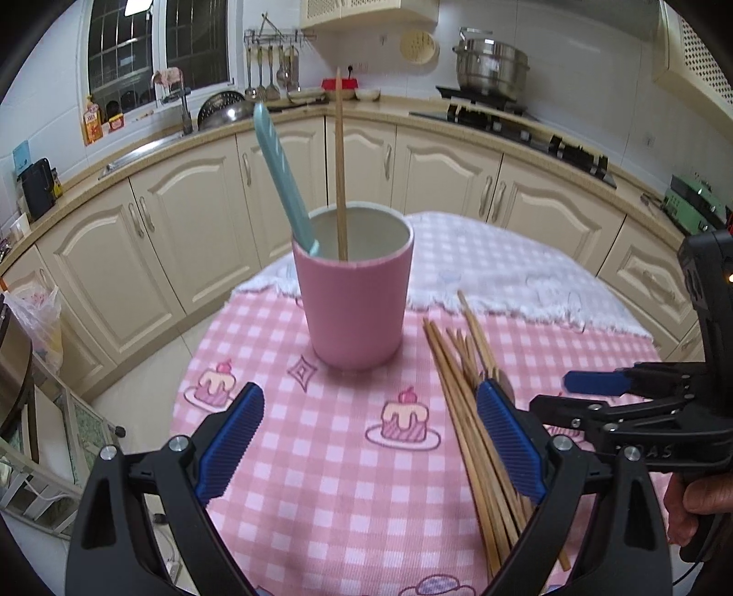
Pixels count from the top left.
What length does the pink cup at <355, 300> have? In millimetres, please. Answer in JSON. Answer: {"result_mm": 131}
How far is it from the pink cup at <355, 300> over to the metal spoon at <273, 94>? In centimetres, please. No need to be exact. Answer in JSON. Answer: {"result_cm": 174}
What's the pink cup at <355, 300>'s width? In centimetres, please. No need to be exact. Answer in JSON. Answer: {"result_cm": 7}
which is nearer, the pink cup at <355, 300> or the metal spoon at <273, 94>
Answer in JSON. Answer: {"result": "pink cup"}
